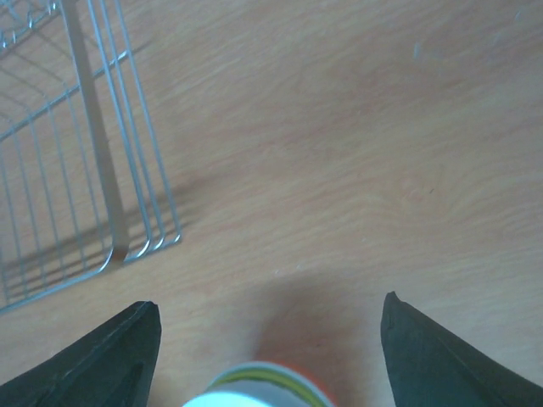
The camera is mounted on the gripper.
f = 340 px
The distance between the lens and pixel (179, 393) is 30.7 centimetres.
Pixel (321, 102) has a depth from the camera of 27.8 centimetres.
Between pixel (454, 304) and pixel (259, 209), the one closer to the camera is pixel (454, 304).
Pixel (179, 286) lies at roughly 31.5 centimetres from the camera.
The estimated depth of pixel (344, 241) from the camera is 26.3 centimetres.
Relative to the camera, pixel (355, 321) sits at a depth of 25.5 centimetres.
